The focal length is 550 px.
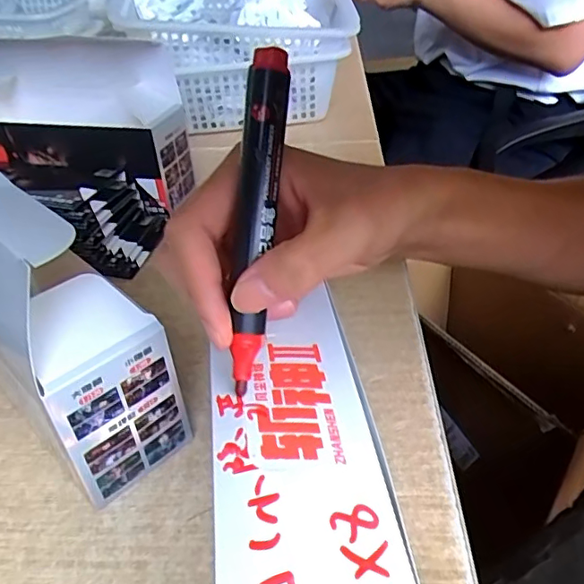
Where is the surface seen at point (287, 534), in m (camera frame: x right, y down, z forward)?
(-0.002, 0.074, 0.169)

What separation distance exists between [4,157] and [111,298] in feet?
1.160

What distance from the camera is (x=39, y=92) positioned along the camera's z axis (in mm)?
531

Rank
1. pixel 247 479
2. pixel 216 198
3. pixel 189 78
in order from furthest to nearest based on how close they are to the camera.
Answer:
pixel 189 78 > pixel 216 198 > pixel 247 479

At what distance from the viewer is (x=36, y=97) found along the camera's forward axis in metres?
0.540

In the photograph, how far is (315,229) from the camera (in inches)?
7.90

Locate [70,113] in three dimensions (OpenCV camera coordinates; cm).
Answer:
(-21.7, -17.5, 53.6)

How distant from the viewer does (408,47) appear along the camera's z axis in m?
2.080

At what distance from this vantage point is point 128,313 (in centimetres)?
25.3

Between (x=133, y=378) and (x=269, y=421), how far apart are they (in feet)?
0.266

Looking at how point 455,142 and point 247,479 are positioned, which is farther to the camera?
point 455,142

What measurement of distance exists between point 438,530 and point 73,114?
48.6 cm

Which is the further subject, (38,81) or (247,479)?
(38,81)

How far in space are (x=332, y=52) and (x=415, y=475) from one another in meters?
0.465

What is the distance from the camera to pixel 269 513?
0.174 m

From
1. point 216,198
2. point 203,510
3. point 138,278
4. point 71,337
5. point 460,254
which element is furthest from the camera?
point 138,278

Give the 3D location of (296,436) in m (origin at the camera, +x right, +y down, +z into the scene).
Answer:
(0.002, 0.052, 0.198)

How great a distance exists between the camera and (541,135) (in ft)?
3.123

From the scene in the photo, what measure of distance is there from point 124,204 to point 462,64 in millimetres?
833

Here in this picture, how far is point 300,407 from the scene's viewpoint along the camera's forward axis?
0.209m

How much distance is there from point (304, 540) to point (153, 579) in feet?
0.388

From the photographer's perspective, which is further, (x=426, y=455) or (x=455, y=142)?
(x=455, y=142)

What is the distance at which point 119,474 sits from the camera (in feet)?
0.897
